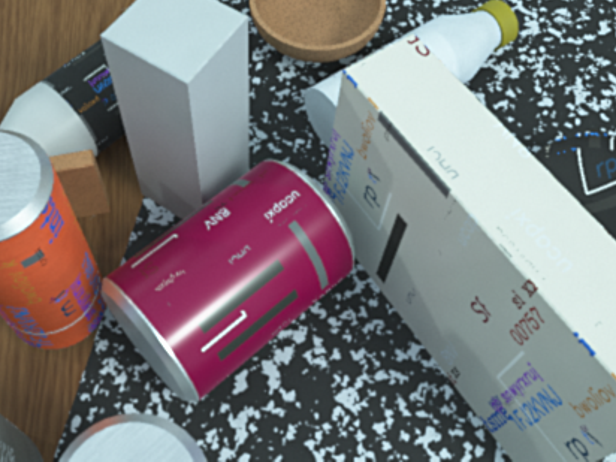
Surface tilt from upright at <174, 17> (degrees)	90
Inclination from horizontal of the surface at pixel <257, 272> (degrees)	29
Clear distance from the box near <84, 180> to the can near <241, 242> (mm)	53
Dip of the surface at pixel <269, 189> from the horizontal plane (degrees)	17
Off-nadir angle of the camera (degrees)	27
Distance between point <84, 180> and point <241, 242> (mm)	107
